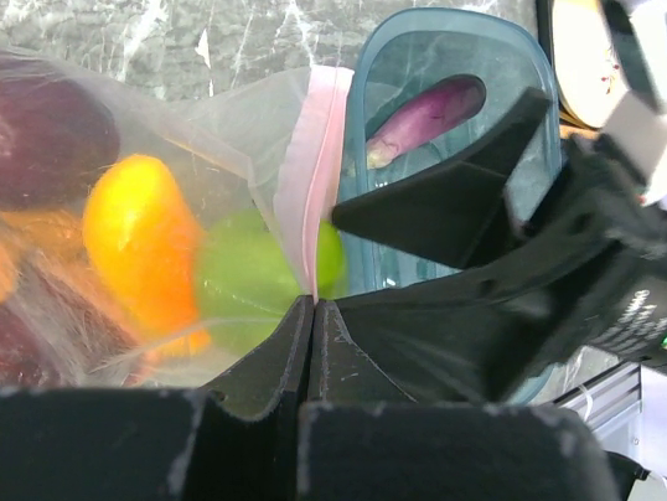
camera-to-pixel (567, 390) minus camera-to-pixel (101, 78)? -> 34.2 cm
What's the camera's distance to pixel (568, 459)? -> 3.1 cm
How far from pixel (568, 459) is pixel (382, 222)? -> 22.7 cm
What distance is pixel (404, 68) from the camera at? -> 46.3 cm
